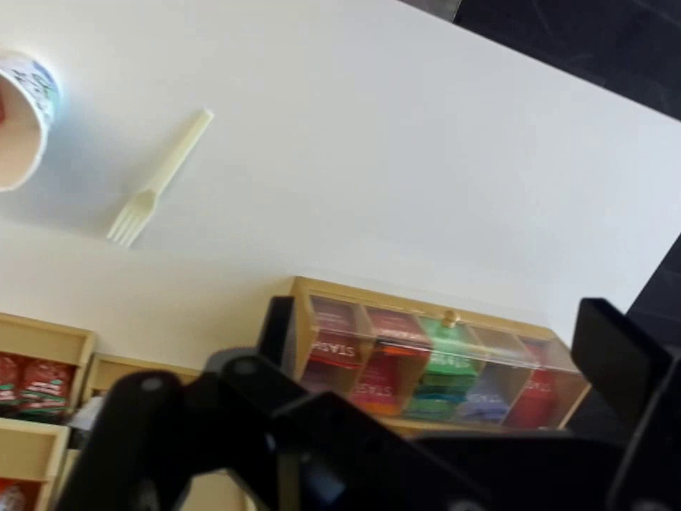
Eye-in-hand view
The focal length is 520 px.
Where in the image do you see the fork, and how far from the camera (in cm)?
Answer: [163, 174], 47 cm
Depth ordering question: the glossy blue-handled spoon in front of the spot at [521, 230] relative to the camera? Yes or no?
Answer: I don't see any glossy blue-handled spoon in this image.
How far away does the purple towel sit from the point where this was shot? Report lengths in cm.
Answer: I can't answer that: there isn't a purple towel in the photo.
